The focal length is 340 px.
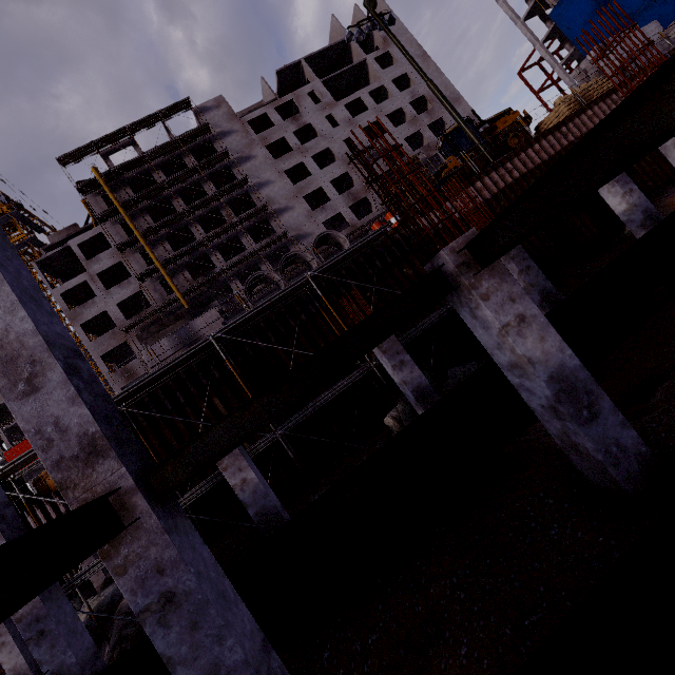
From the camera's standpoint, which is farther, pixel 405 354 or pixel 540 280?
pixel 540 280

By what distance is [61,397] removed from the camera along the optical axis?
3521 mm

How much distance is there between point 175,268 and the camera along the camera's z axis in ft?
122

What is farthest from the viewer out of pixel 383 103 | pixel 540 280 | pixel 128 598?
pixel 383 103

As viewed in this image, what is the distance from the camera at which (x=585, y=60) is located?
826 inches

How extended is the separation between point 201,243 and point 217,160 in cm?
1059

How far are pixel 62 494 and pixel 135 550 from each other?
916mm

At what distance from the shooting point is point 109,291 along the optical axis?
36.0 m

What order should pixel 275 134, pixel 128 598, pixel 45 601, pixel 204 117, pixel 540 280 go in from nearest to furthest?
pixel 128 598, pixel 45 601, pixel 540 280, pixel 204 117, pixel 275 134

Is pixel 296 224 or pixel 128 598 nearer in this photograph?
pixel 128 598

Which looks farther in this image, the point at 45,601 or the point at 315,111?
the point at 315,111

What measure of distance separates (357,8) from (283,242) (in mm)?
37108

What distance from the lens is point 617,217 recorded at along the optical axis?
54.0ft

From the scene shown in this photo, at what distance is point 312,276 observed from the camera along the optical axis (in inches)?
516

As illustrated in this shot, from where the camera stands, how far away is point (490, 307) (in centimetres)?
431

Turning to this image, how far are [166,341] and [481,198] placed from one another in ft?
53.3

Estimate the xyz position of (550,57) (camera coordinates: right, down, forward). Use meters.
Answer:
(27.96, -36.84, 44.41)

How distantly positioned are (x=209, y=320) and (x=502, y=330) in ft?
48.3

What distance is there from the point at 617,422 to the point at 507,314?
1903 millimetres

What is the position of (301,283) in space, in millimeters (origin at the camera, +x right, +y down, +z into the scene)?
(-1401, -2091, 12992)

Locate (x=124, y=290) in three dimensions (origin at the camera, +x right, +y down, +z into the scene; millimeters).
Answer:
(-22787, -5032, 36188)

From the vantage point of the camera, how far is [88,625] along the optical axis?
11844 mm

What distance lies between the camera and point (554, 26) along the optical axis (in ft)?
140
